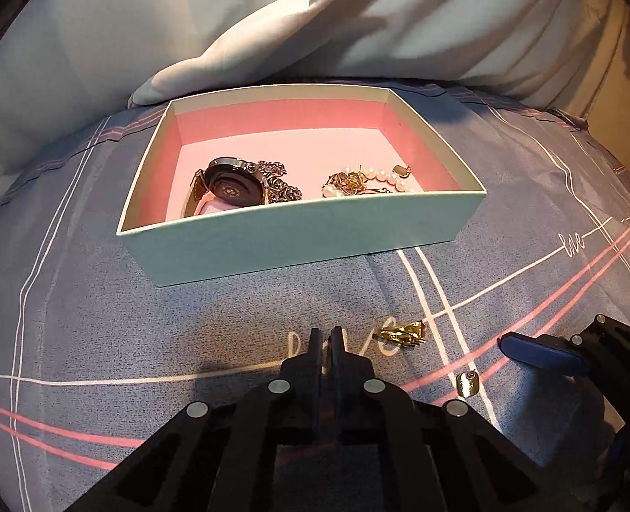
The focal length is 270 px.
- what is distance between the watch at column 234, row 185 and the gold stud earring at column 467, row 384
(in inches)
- approx. 7 in
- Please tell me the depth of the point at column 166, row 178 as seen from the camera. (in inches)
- approx. 7 in
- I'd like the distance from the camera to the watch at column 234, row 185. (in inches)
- approx. 6 in
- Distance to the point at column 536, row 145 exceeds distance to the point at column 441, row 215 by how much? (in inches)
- approx. 5 in
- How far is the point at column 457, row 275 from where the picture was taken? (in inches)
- approx. 6 in
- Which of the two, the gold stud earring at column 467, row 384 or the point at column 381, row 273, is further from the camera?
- the point at column 381, row 273
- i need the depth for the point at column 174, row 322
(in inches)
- approx. 5 in
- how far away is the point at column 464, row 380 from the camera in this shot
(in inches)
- approx. 4 in
